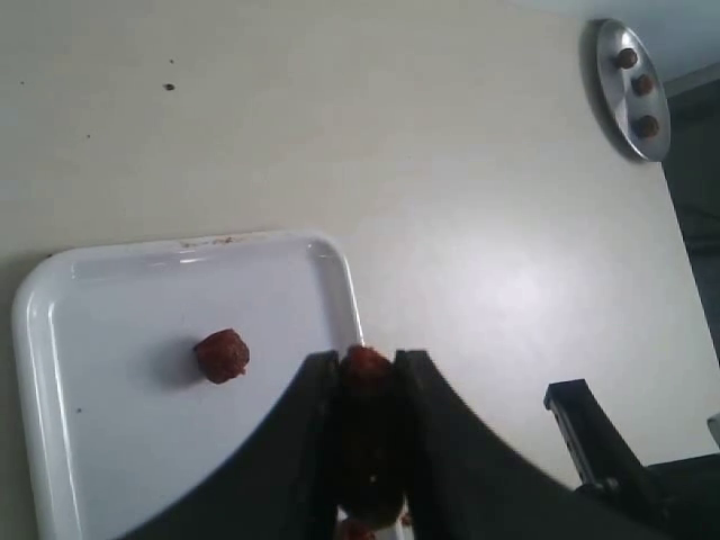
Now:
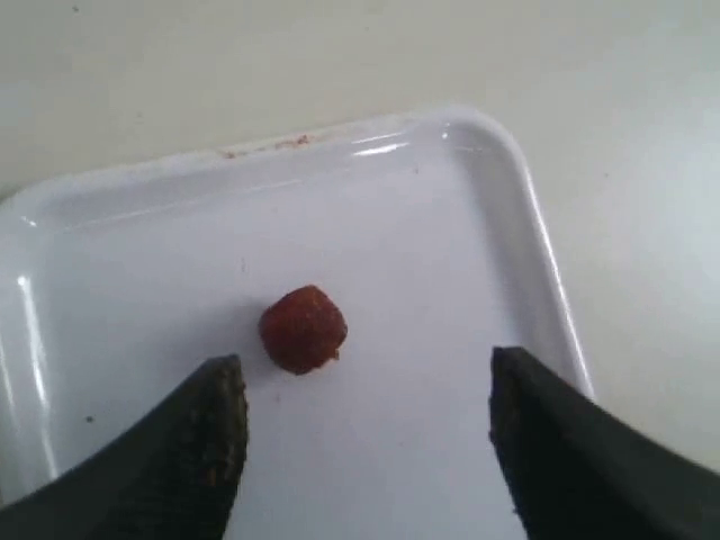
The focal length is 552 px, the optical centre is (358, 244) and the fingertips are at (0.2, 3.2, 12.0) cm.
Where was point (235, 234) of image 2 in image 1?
[182, 295]
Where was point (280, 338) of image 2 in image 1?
[215, 358]
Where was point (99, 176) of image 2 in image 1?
[105, 250]
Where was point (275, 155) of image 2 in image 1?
[212, 248]
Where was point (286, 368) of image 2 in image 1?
[211, 379]
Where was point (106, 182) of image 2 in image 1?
[109, 255]
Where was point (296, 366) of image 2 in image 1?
[220, 377]
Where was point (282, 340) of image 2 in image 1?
[217, 359]
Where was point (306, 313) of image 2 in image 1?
[232, 344]
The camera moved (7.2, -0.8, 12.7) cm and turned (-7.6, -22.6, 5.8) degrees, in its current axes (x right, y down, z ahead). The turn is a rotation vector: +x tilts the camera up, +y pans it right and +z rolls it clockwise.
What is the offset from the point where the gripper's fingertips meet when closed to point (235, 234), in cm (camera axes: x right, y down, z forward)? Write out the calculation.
Match in image 1: (182, 295)
Lens distortion: small
Without the rotation = (182, 295) rotated by (7.6, 22.6, -5.8) degrees = (408, 226)
Shift in x = 408 − 235 = 173 px
Pixels from centre = 408 − 358 = 50 px
Depth = (focal length × move right − pixels from centre × move ahead) ÷ shift = (552 × 7.2 − 50 × 12.7) ÷ 173 = (3974.4 − 635) ÷ 173 = 3339.4 ÷ 173 = 19.3 cm
Right of the camera = (x − centre x) × depth ÷ focal length = (235 − 358) × 19.3 ÷ 552 = -4.3 cm
Down from the camera = (y − centre y) × depth ÷ focal length = (234 − 244) × 19.3 ÷ 552 = -0.3 cm
From the fingertips = (right, down, depth) − fingertips = (-4.3, -0.3, 19.3) − (0.2, 3.2, 12.0) = (-4.5, -3.5, 7.3) cm
Between the fingers? no
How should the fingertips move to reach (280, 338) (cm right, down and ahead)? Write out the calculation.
Match in image 1: (215, 358)
Lens distortion: small
Without the rotation = (215, 358) rotated by (7.6, 22.6, -5.8) degrees = (445, 283)
Shift in x = 445 − 280 = 165 px
Pixels from centre = 445 − 358 = 87 px
Depth = (focal length × move right − pixels from centre × move ahead) ÷ shift = (552 × 7.2 − 87 × 12.7) ÷ 165 = (3974.4 − 1104.9) ÷ 165 = 2869.5 ÷ 165 = 17.4 cm
Right of the camera = (x − centre x) × depth ÷ focal length = (280 − 358) × 17.4 ÷ 552 = -2.5 cm
Down from the camera = (y − centre y) × depth ÷ focal length = (338 − 244) × 17.4 ÷ 552 = 3.0 cm
From the fingertips = (right, down, depth) − fingertips = (-2.5, 3.0, 17.4) − (0.2, 3.2, 12.0) = (-2.7, -0.2, 5.4) cm
Between the fingers? no
